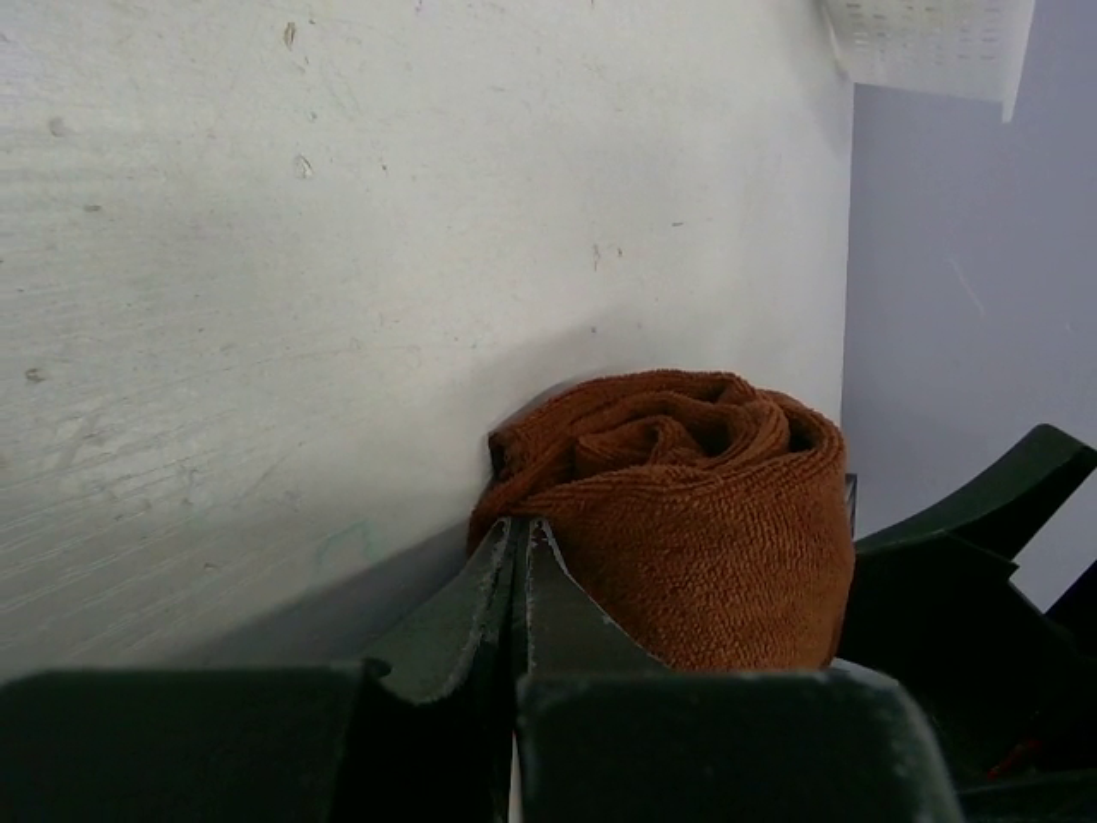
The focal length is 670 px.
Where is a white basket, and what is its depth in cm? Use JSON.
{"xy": [947, 47], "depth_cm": 37.8}
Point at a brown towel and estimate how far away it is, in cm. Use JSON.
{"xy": [688, 489], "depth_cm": 13.1}
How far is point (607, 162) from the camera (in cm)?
18.5
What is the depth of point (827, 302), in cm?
49.3
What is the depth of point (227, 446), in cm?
9.5
